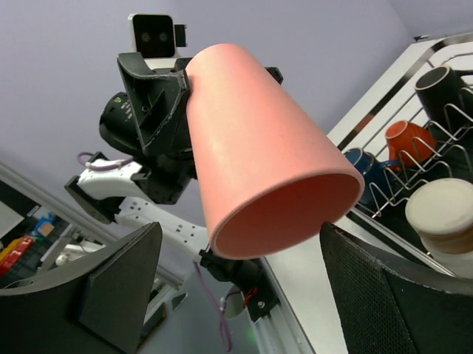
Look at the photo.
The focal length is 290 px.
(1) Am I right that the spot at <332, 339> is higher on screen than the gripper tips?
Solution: No.
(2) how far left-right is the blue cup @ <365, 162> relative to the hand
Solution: I'd say 17.7 centimetres to the right.
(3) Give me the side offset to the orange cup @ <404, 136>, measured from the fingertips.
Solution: I'd say 24.0 centimetres to the right.
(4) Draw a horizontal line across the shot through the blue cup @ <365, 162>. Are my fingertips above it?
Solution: No.
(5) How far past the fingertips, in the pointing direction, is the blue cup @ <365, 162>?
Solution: Around 20.5 centimetres forward.
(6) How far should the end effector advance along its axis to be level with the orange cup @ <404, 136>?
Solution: About 24.3 centimetres, forward only.
